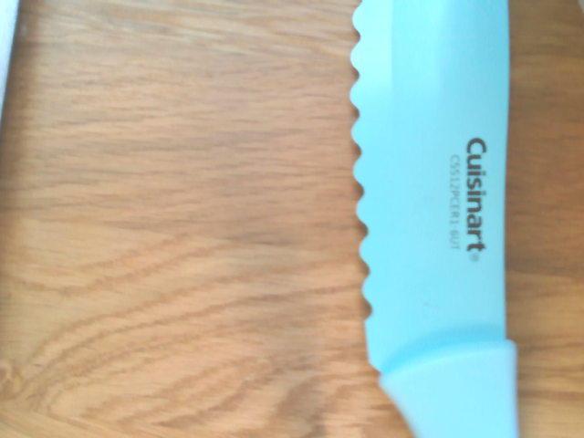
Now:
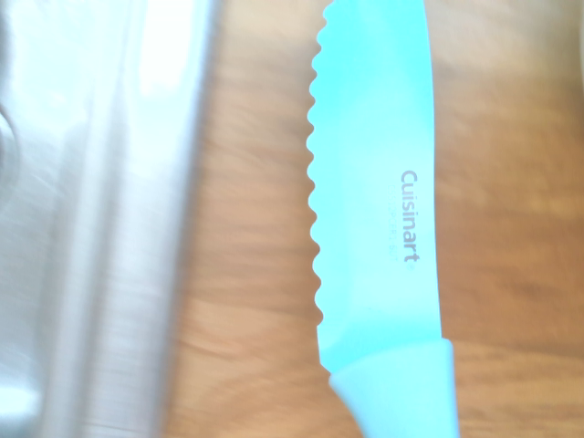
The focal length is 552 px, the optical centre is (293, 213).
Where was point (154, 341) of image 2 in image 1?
out of view
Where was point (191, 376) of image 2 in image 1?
[22, 315]
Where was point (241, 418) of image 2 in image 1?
[93, 367]
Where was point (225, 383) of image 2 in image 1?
[69, 323]
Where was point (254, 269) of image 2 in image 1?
[100, 171]
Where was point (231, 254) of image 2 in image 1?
[67, 151]
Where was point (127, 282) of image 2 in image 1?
out of view
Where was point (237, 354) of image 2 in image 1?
[83, 284]
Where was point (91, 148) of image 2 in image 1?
out of view
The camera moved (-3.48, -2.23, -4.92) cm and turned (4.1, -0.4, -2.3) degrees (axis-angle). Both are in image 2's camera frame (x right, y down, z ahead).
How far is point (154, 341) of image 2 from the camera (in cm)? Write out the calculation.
Match in image 1: out of view, so can't triangulate
Depth ≈ 19.2 cm
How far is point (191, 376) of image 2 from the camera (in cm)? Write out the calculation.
Match in image 1: (22, 315)
Lens distortion: small
Without the rotation = (22, 315) rotated by (-4.1, 0.4, 2.3) degrees = (18, 345)
Shift in x = 18 - 191 = -173 px
Pixels from centre = 18 - 293 = -275 px
Depth = (focal length · move right - pixels from centre · move ahead) / shift = (552 · (-3.48) - (-275) · (-4.92)) / (-173) = (-1920.96 - 1353) / (-173) = -3273.96 / (-173) = 18.9 cm
